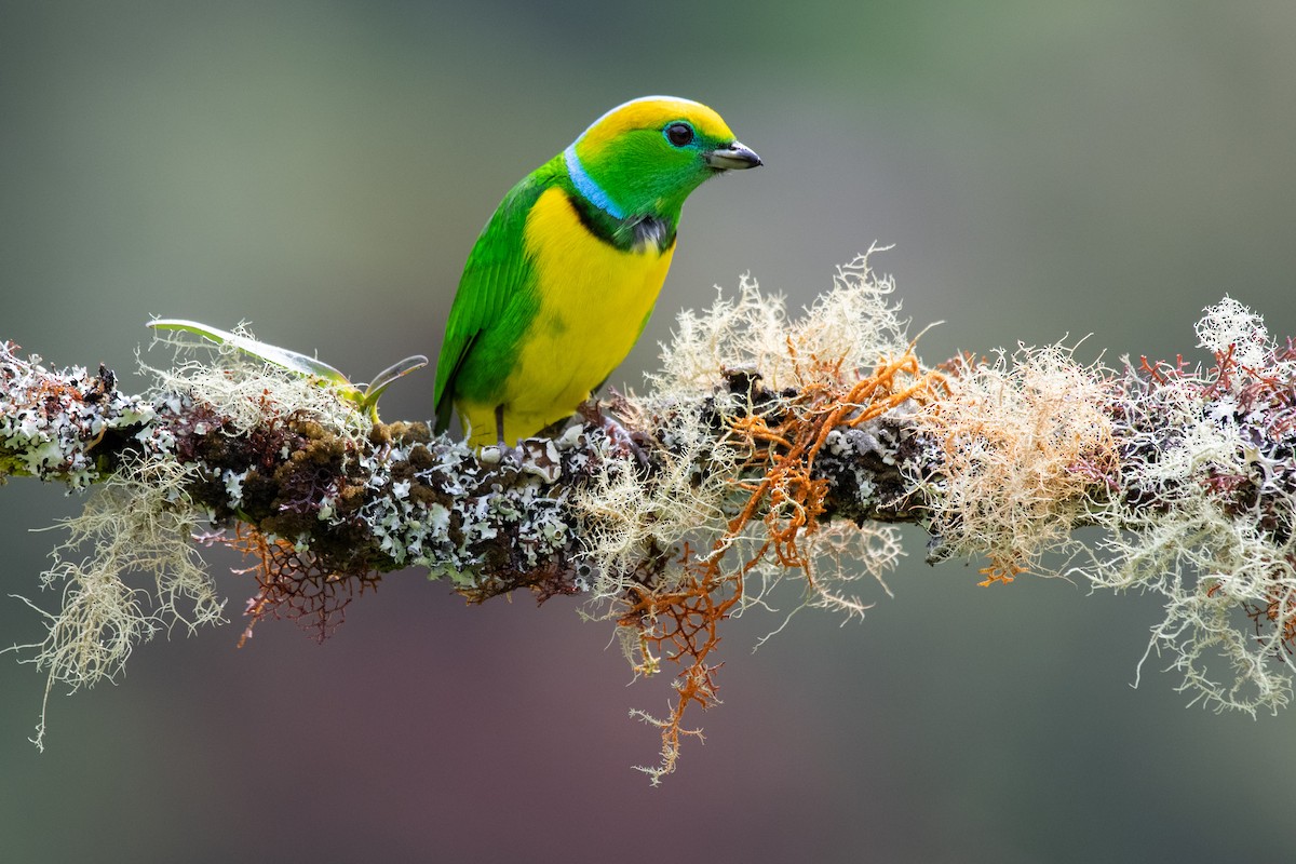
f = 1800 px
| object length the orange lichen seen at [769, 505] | 0.107 m |
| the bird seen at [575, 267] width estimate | 0.046 m |
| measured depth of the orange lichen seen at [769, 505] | 0.386 m |
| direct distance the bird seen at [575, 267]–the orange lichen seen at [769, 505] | 0.091 m |
